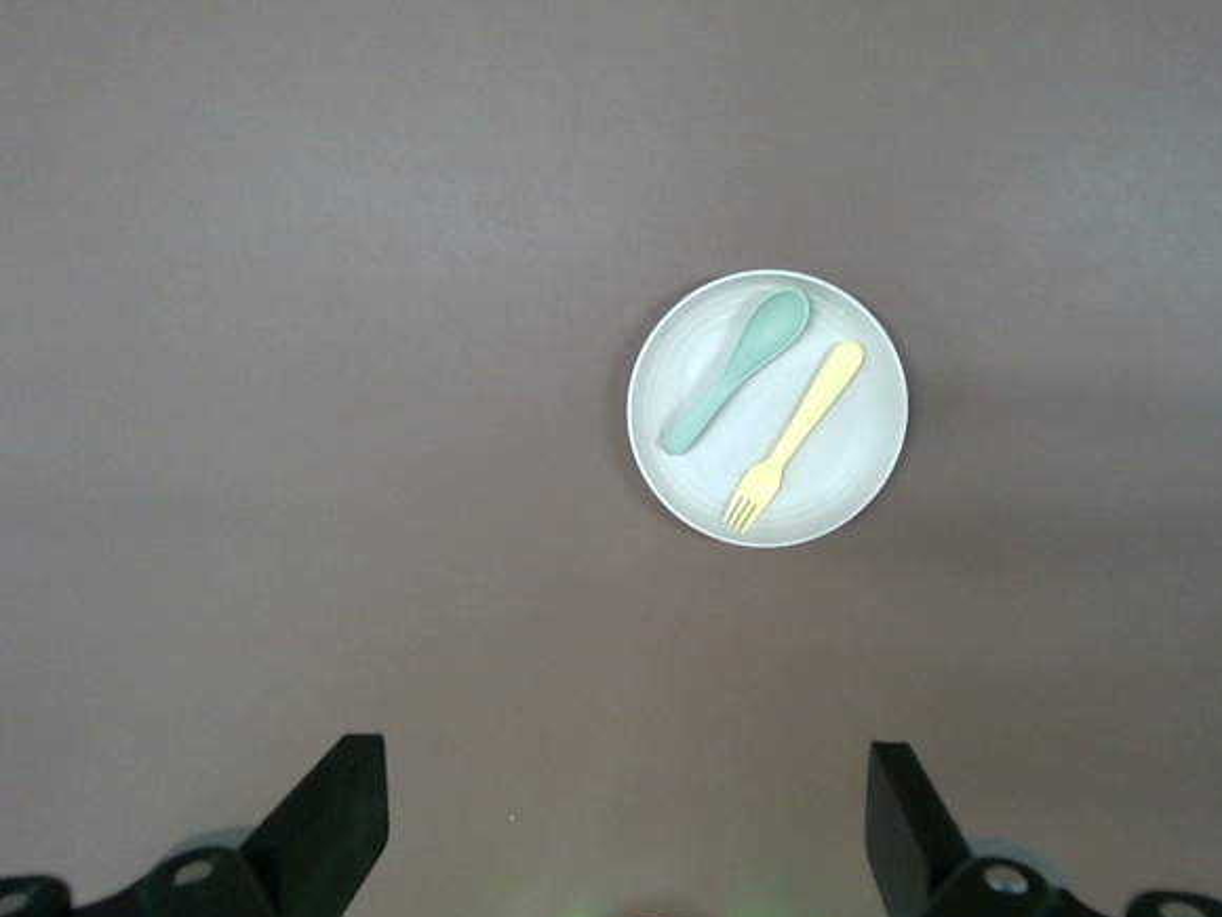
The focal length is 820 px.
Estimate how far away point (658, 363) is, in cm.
59.3
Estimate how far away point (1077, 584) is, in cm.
62.8
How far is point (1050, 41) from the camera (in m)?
0.543
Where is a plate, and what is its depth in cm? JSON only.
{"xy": [862, 469], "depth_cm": 60.2}
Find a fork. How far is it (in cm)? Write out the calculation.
Location: (795, 439)
Edge pixels: (731, 528), (855, 342)
Size in the image = sqrt((855 - 731)^2 + (528 - 342)^2) = 224 px
Real size ≈ 16.3 cm
Distance = focal length * real size / size in the image = 820 * 16.3 / 224 = 59.7 cm
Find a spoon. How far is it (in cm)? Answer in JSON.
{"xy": [732, 372], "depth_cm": 58.5}
